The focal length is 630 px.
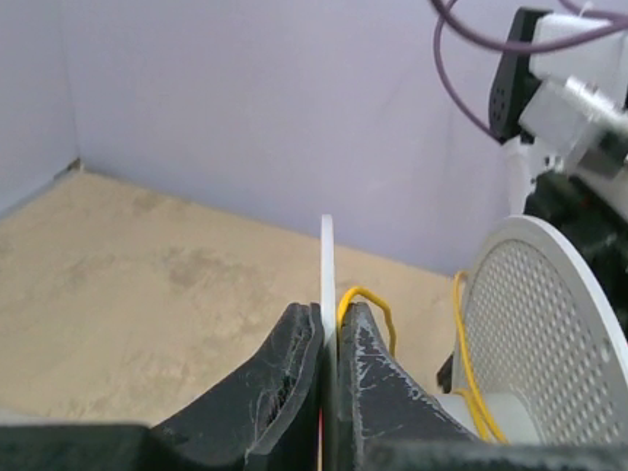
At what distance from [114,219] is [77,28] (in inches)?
11.73

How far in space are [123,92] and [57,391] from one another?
498 millimetres

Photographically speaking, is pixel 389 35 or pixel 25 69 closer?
pixel 389 35

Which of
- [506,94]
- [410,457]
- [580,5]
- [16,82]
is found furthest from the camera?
[16,82]

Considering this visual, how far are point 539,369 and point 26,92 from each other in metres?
0.953

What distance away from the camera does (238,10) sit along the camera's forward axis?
851mm

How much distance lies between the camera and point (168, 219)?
38.08 inches

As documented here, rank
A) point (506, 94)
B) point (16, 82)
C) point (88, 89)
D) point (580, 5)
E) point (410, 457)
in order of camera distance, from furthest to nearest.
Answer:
point (88, 89)
point (16, 82)
point (580, 5)
point (506, 94)
point (410, 457)

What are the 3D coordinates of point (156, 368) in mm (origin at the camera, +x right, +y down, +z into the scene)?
(-175, 148, 725)

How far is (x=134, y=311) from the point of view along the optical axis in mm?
798

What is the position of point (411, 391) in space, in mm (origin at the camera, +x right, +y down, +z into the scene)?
(14, 23, 92)

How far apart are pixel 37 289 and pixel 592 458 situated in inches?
34.22

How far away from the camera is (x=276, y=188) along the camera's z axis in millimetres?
979

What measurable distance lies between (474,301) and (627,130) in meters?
0.095

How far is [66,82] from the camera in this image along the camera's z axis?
3.360 feet

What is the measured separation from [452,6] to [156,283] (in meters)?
0.514

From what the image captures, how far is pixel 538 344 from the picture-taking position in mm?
178

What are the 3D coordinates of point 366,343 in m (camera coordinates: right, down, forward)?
(0.010, 0.019, 0.113)

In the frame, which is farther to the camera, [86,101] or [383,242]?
[86,101]

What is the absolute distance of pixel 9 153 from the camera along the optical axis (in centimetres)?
96.0

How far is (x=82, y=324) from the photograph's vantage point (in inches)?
30.44

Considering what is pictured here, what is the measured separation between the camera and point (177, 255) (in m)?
0.896

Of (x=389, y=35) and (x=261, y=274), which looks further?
(x=261, y=274)
